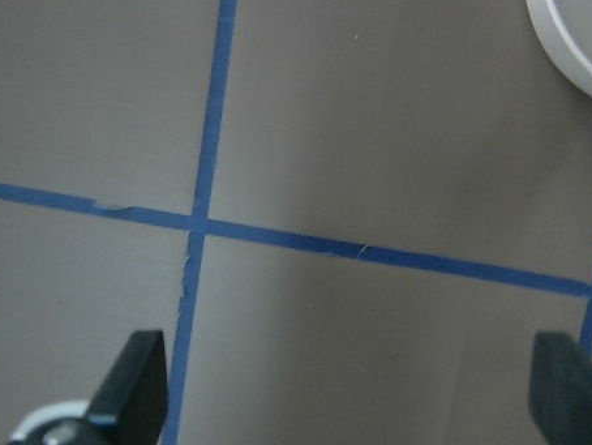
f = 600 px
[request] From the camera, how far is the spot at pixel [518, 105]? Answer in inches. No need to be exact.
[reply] That's 13 inches.
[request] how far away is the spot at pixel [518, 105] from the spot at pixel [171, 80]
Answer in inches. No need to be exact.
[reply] ~8 inches
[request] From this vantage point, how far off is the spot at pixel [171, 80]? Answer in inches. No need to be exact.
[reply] It's about 13 inches away.
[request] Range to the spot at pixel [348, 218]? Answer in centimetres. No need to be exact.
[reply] Close to 35 centimetres.
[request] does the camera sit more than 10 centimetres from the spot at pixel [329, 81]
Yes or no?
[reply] yes
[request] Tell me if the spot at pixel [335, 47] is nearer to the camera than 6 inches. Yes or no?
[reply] no
